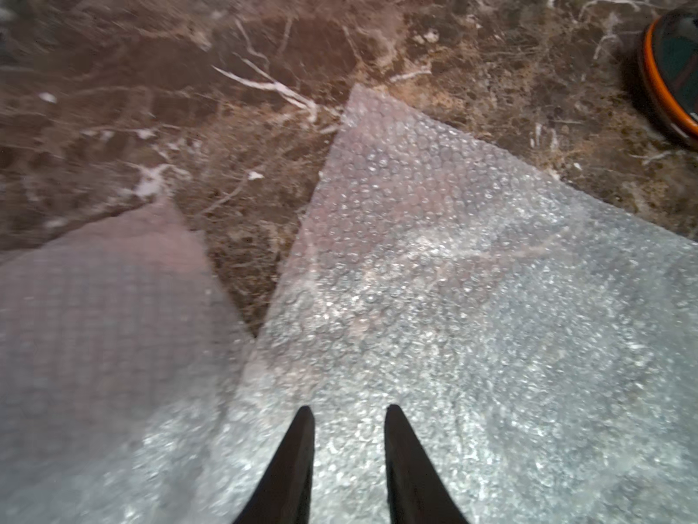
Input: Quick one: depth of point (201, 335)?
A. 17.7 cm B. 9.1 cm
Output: A.
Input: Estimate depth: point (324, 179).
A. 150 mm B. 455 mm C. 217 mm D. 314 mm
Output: C.
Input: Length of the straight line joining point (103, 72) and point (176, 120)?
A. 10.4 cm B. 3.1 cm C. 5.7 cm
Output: C.
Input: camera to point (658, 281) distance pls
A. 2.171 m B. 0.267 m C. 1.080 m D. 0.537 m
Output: B.
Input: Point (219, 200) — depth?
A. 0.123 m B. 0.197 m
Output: B.
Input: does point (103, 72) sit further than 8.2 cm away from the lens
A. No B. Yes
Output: B.
